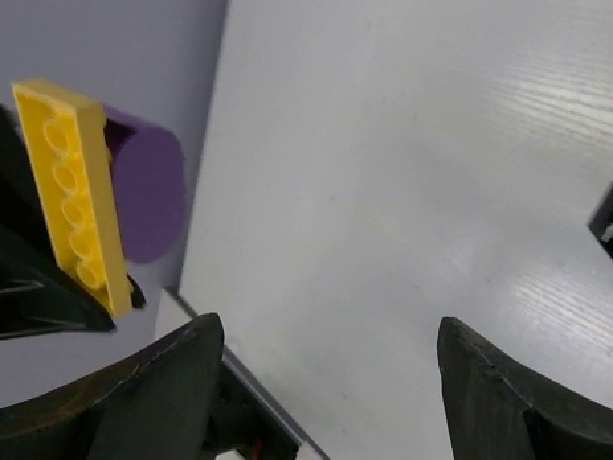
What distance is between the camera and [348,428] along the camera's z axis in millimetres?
548

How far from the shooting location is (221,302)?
2.463 ft

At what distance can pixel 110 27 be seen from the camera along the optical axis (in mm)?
695

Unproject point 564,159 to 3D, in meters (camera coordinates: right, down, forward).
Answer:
(0.185, -0.051, 0.362)

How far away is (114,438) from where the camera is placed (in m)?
0.08

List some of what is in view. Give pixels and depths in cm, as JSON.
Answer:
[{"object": "plate", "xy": [72, 192], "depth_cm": 19.5}]

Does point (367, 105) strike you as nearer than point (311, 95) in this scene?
Yes

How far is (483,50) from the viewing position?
16.25 inches

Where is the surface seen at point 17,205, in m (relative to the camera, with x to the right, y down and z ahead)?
(-0.131, -0.011, 0.247)

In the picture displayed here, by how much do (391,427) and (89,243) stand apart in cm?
38.5

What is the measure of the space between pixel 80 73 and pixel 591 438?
747 mm

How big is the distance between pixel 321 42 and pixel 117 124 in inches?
16.19

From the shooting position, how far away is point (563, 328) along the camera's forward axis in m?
0.36

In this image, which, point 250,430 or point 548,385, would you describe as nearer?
point 548,385

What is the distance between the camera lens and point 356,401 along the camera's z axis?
0.54 meters

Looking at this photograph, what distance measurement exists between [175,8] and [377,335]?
0.52m

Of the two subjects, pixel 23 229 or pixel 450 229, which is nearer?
pixel 23 229

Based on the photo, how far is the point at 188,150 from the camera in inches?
32.04
